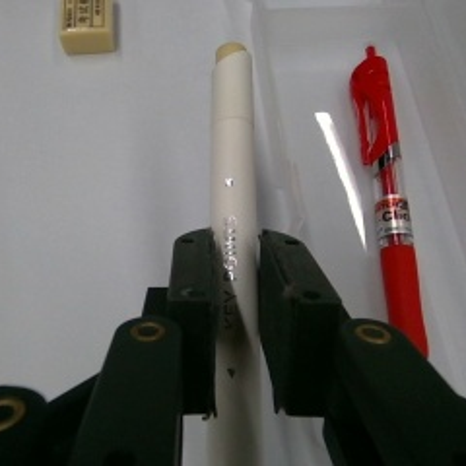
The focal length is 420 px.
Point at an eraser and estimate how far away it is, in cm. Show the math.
Location: (86, 22)
Edge pixels: (61, 27), (113, 27)
Apparent size = 113 - 61 = 52 px
Real size ≈ 2.3 cm
Distance = focal length × real size / apparent size = 420 × 2.3 / 52 = 18.6 cm
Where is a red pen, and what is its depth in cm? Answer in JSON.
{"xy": [369, 74], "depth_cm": 17.6}
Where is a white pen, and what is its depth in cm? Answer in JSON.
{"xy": [235, 424], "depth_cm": 8.5}
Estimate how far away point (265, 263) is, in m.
0.088
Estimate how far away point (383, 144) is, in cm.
16.4
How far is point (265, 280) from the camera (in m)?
0.087
